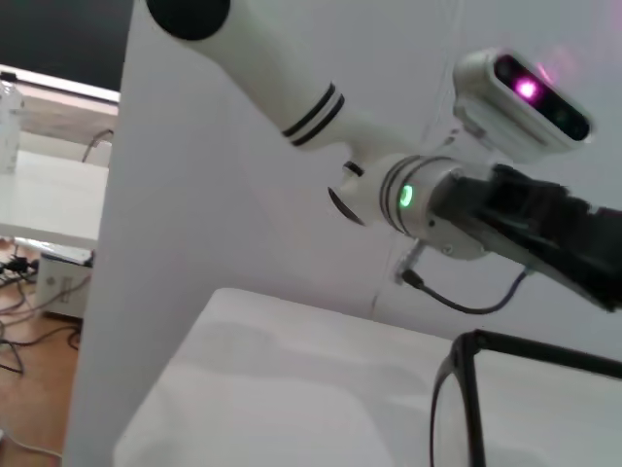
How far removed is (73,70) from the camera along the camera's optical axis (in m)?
3.043

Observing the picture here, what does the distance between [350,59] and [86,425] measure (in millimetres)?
582

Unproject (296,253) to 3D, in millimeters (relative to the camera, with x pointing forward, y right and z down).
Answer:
(724, -26, 23)

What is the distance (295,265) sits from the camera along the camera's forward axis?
72.7 centimetres

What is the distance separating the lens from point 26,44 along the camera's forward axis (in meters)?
3.014

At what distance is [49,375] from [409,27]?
3.915ft

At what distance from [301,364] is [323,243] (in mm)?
191

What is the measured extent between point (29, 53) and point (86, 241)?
2.694m

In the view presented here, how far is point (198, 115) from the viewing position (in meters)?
0.684

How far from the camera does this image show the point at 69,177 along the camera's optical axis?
1.010m

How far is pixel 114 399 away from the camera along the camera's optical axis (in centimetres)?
77.9

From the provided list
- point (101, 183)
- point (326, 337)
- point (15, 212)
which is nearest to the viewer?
point (326, 337)

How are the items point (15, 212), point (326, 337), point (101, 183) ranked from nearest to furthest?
point (326, 337) < point (15, 212) < point (101, 183)

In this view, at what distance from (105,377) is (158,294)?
0.457 feet

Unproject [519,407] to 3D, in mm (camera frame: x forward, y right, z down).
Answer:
(616, 210, 179)

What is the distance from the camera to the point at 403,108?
2.245ft

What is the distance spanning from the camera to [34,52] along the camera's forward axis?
119.03 inches

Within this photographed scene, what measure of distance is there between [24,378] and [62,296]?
296 millimetres

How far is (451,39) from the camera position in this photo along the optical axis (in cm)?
66.5

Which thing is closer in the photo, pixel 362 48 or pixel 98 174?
pixel 362 48

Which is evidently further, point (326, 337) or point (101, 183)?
point (101, 183)

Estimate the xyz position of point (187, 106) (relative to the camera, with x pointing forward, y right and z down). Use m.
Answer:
(0.681, -0.150, -0.148)
